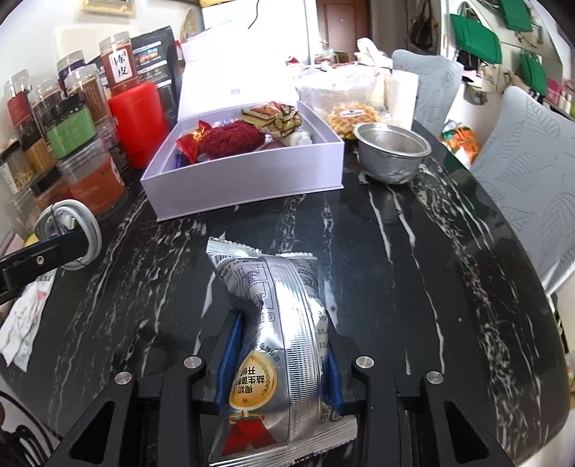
- How much distance separates the camera from the spot at pixel x=251, y=203 (inches)?
- Roughly 10.4 inches from the viewpoint.
- Need the closer of the spot at pixel x=409, y=103 and the spot at pixel x=439, y=101 to the camera.
- the spot at pixel x=409, y=103
- distance from camera to the spot at pixel x=114, y=205 (inches)?
- 11.0 inches from the camera.
- Which of the spot at pixel x=276, y=159 and the spot at pixel x=415, y=323 is at the front, depth-wise?
- The spot at pixel x=415, y=323, by the look of it.
